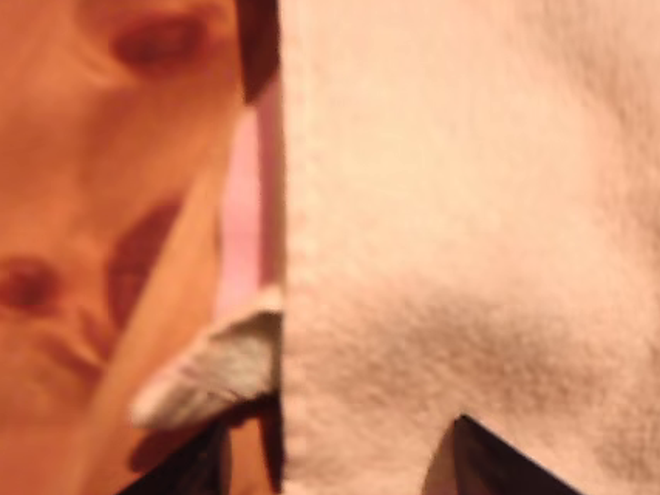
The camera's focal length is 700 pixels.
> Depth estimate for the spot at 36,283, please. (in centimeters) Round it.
15 centimeters
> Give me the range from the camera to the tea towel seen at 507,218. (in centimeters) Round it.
13 centimeters
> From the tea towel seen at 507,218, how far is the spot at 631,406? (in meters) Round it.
0.04 meters
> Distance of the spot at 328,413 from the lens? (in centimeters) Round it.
13 centimeters
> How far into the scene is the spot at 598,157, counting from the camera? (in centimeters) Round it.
14 centimeters
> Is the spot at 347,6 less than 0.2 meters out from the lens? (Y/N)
Y
